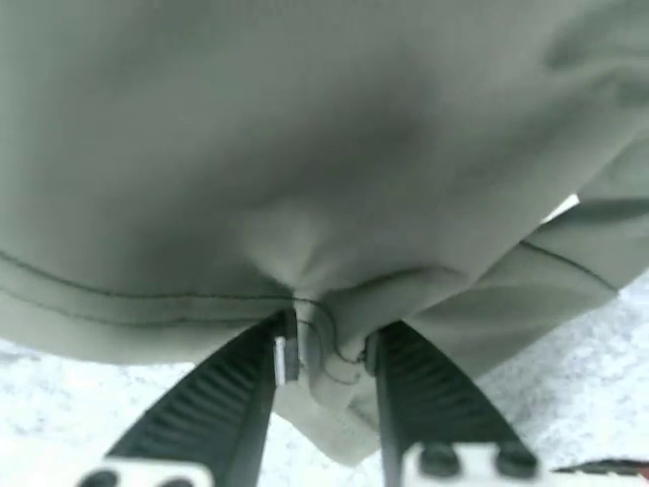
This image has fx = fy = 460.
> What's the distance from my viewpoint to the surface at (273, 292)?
I'd estimate 121 mm.
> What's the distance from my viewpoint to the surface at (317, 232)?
I'd estimate 113 mm.
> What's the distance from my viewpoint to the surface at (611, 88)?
I'd estimate 100 mm.
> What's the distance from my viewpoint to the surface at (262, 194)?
I'd estimate 106 mm.
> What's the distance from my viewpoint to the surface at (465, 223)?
I'd estimate 112 mm.
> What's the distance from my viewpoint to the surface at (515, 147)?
I'd estimate 105 mm.
